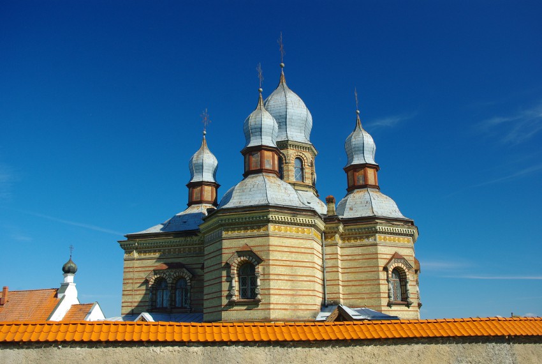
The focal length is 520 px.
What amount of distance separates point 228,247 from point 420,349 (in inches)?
420

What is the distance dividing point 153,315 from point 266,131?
9.22 m

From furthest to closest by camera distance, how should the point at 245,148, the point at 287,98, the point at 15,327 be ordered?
the point at 287,98 > the point at 245,148 > the point at 15,327

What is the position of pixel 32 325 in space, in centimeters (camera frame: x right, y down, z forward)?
(-395, 237, 862)

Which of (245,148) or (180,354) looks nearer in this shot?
(180,354)

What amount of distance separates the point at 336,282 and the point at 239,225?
5.17m

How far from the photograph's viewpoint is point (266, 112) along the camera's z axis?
22.1 meters

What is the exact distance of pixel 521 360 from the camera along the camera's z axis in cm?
930

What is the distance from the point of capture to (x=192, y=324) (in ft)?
29.7

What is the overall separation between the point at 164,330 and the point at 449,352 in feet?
16.4

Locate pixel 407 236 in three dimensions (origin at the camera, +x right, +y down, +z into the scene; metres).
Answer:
(5.92, 2.36, 22.52)

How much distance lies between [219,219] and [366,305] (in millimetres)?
7205

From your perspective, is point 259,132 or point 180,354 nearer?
point 180,354

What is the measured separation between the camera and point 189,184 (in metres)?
27.4

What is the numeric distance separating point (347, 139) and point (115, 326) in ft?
60.4

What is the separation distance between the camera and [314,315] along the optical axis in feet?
61.0

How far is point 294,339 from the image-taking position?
28.7 ft

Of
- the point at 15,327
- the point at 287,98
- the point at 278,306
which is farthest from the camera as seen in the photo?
the point at 287,98

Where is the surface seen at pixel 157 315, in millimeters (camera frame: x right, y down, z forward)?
(-4866, 5744, 22359)

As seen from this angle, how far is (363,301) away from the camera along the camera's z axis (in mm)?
21453

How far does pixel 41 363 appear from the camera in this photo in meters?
8.35

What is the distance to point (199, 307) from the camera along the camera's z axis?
2231 centimetres

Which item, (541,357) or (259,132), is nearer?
(541,357)
